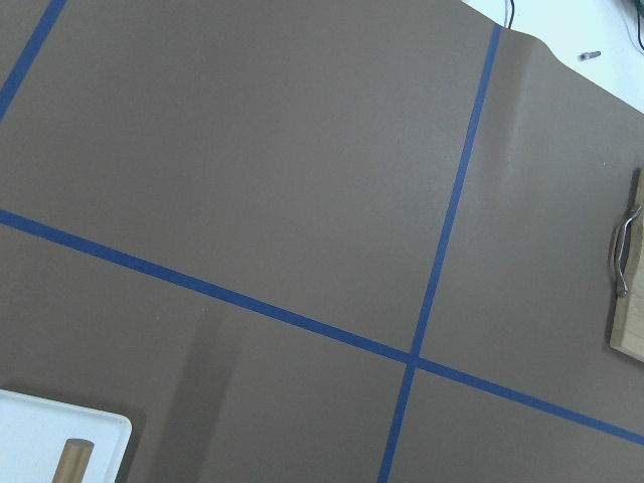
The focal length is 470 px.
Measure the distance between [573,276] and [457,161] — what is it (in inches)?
7.46

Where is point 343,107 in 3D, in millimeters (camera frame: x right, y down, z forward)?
(21, -134, 457)

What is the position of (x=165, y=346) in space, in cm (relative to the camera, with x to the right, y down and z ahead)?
(-12.5, 8.1, 37.2)

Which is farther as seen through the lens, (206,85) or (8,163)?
(206,85)

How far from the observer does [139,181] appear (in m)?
0.382

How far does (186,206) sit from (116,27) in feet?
0.533

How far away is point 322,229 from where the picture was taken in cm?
43.1

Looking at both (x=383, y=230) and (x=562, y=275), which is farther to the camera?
(x=562, y=275)

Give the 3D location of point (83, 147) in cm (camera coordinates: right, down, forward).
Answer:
(-19.0, -7.7, 37.1)

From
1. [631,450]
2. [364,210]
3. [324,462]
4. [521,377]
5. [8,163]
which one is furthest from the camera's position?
[631,450]

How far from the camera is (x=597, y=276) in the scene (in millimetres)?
539

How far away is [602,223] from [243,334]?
1.444ft

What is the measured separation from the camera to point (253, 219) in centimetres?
41.0

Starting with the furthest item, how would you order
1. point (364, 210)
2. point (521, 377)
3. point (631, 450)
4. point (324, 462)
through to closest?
point (631, 450)
point (521, 377)
point (364, 210)
point (324, 462)

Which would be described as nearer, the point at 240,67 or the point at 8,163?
the point at 8,163

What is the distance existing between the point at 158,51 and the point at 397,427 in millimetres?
395

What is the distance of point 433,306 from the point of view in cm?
46.0

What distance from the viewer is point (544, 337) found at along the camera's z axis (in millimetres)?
501

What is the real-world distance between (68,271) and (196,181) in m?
0.121

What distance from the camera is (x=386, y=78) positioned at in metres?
0.479

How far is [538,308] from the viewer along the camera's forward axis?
0.504 metres

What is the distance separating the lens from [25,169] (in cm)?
35.5

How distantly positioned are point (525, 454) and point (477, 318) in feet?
0.478
